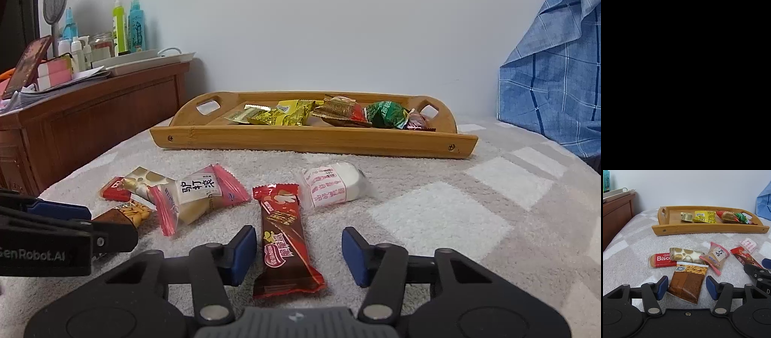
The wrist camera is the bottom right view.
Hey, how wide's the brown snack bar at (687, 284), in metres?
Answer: 0.042
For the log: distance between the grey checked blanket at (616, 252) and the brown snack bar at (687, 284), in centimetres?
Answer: 21.3
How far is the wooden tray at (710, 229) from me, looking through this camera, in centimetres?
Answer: 29.8
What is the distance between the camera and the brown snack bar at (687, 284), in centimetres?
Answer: 14.3
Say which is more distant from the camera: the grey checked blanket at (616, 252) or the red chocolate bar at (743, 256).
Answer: grey checked blanket
